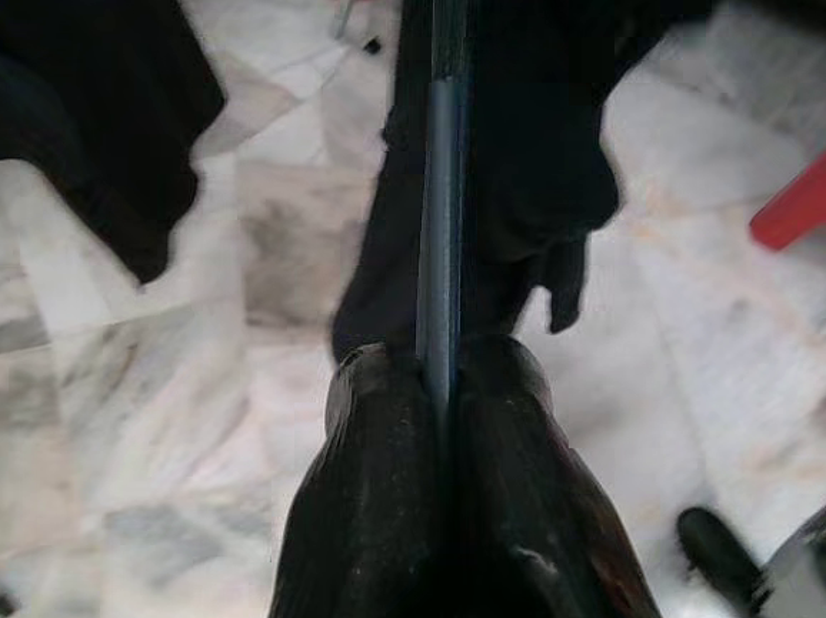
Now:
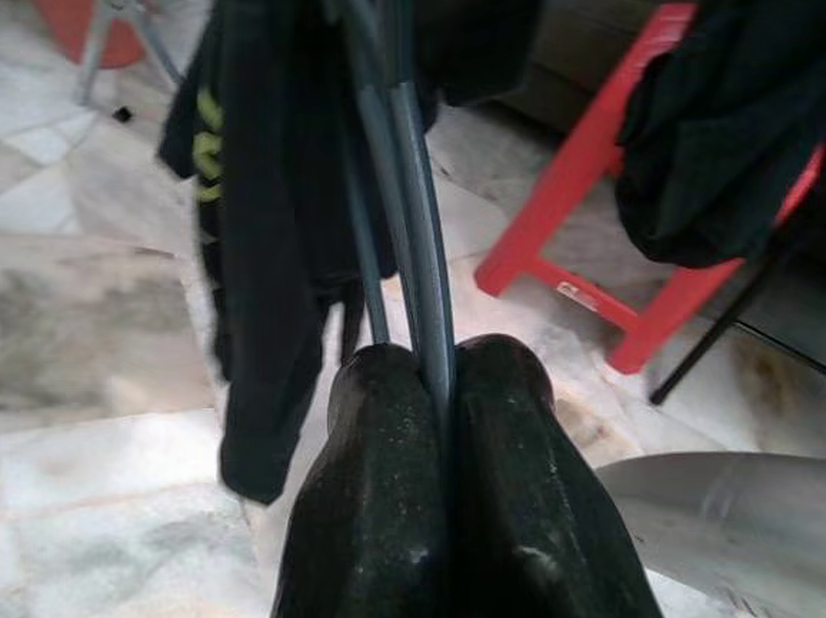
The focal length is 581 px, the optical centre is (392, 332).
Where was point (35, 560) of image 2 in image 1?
[277, 460]
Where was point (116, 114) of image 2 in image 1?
[366, 47]
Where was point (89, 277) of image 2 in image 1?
[334, 208]
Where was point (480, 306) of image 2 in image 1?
[754, 262]
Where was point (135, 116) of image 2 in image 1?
[383, 47]
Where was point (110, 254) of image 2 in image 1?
[354, 186]
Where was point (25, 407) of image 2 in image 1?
[275, 325]
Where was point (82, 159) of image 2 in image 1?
[334, 92]
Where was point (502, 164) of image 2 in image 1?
[803, 85]
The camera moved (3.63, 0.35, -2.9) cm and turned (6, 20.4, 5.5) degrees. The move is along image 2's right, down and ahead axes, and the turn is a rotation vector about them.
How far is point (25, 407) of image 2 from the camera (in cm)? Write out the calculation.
In image 1: (275, 325)
Lens distortion: small
With the camera's turn undone = (275, 325) rotated by (-6, -20.4, -5.5) degrees = (34, 414)
Shift in x = 34 - 25 = 9 px, too small to triangulate
Depth by eye ≈ 82.1 cm
